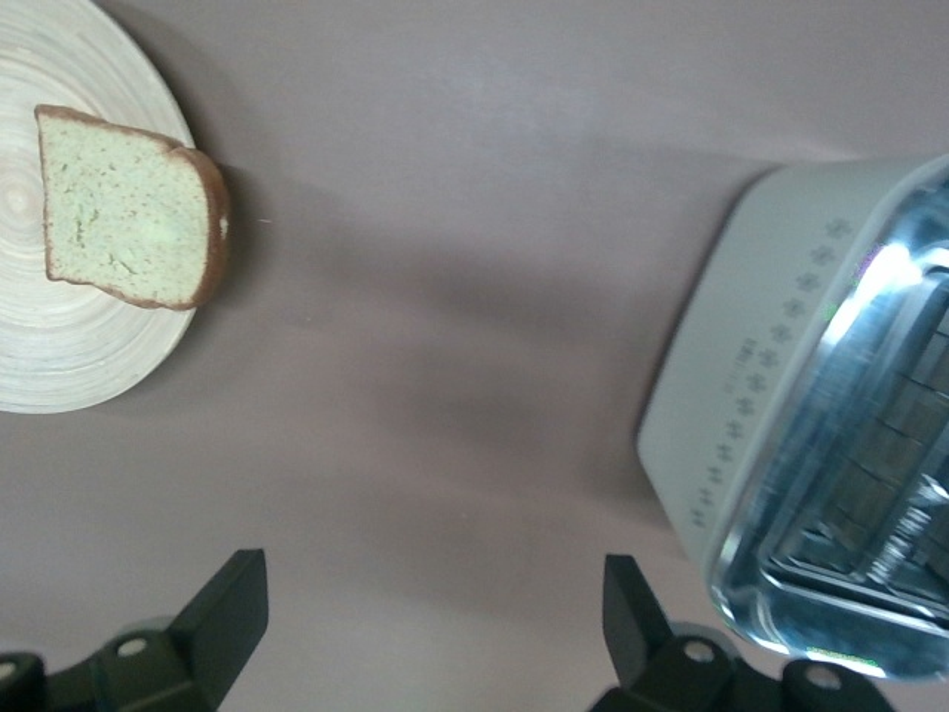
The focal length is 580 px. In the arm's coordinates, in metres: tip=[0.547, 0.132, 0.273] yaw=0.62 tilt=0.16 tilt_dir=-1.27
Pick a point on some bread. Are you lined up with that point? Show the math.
Bread: pixel (137, 206)
Where the gripper would land: (478, 340)
Offset right in the picture ~ -0.215 m
Offset up in the picture ~ 0.100 m
Picture right, in the arm's axes = (cos(yaw), sin(yaw)) = (cos(0.62), sin(0.62)) = (0.814, 0.581)
Picture up, in the arm's axes = (-sin(yaw), cos(yaw)) = (-0.581, 0.814)
Move = offset right * picture right + offset up * picture up = -0.215 * (0.814, 0.581) + 0.100 * (-0.581, 0.814) = (-0.233, -0.044) m
Target = tip + move = (0.547, 0.132) + (-0.233, -0.044) = (0.314, 0.088) m
Length of the move = sqrt((-0.233)**2 + (-0.044)**2) = 0.237 m
Lined up (within 0.02 m)? 0.237 >= 0.02, so no
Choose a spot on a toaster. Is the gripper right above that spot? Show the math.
Toaster: pixel (792, 438)
Where the gripper would land: (478, 340)
Offset right in the picture ~ 0.147 m
Offset up in the picture ~ -0.003 m
Picture right, in the arm's axes = (cos(yaw), sin(yaw)) = (cos(0.62), sin(0.62)) = (0.814, 0.581)
Picture up, in the arm's axes = (-sin(yaw), cos(yaw)) = (-0.581, 0.814)
Move = offset right * picture right + offset up * picture up = 0.147 * (0.814, 0.581) + (-0.003) * (-0.581, 0.814) = (0.121, 0.083) m
Target = tip + move = (0.547, 0.132) + (0.121, 0.083) = (0.668, 0.215) m
Length of the move = sqrt(0.121**2 + 0.083**2) = 0.147 m
Lined up (within 0.02 m)? 0.147 >= 0.02, so no
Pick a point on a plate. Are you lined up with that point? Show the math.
Plate: pixel (77, 347)
Where the gripper would land: (478, 340)
Offset right in the picture ~ -0.299 m
Offset up in the picture ~ 0.000 m
Picture right, in the arm's axes = (cos(yaw), sin(yaw)) = (cos(0.62), sin(0.62)) = (0.814, 0.581)
Picture up, in the arm's axes = (-sin(yaw), cos(yaw)) = (-0.581, 0.814)
Move = offset right * picture right + offset up * picture up = -0.299 * (0.814, 0.581) + 0.000 * (-0.581, 0.814) = (-0.243, -0.174) m
Target = tip + move = (0.547, 0.132) + (-0.243, -0.174) = (0.304, -0.042) m
Length of the move = sqrt((-0.243)**2 + (-0.174)**2) = 0.299 m
Lined up (within 0.02 m)? 0.299 >= 0.02, so no
